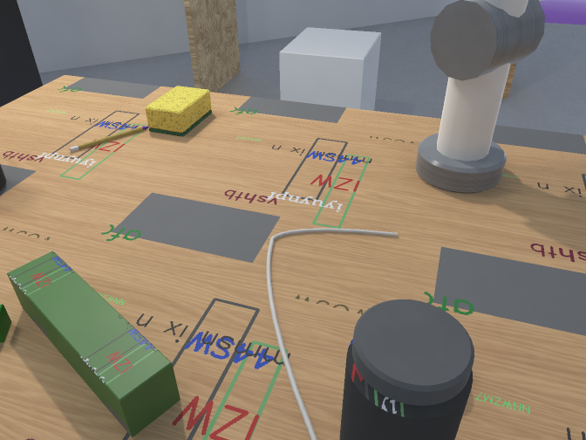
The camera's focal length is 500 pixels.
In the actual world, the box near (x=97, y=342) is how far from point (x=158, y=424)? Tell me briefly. Close to 3.0 inches.
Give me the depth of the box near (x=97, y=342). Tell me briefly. Maybe 14.7 inches.
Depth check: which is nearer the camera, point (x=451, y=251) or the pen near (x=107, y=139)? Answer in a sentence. That's point (x=451, y=251).
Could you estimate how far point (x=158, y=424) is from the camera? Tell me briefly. Maybe 14.5 inches.
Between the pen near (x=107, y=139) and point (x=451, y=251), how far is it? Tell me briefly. 20.4 inches or so.
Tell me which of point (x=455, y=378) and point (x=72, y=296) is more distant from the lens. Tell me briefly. Point (x=72, y=296), I'd say.
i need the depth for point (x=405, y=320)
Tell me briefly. Somewhere near 10.6 inches.
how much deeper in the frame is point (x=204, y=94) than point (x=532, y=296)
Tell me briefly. Close to 12.4 inches.
